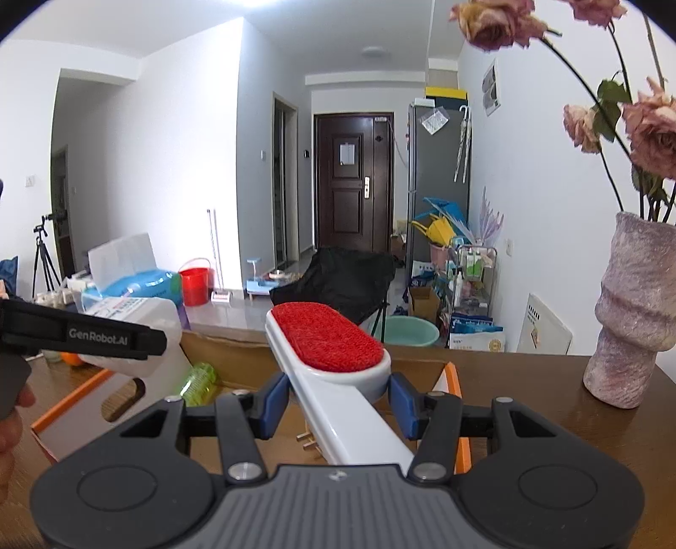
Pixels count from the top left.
| front-most of pixel 184,313, the lint brush at 328,338 | the lint brush at 328,338 |
| pixel 166,266 camera range | 285.2cm |
| the cotton bud box at 156,316 depth estimate | 20.9cm |
| pixel 355,519 z-depth | 4.3cm |
| line length pixel 461,159 to the lint brush at 328,338 | 284.8cm |
| closer: pixel 461,159 or pixel 544,170 | pixel 544,170 |
| pixel 102,422 depth | 22.4cm |
| pixel 410,125 observed depth | 245.0cm |
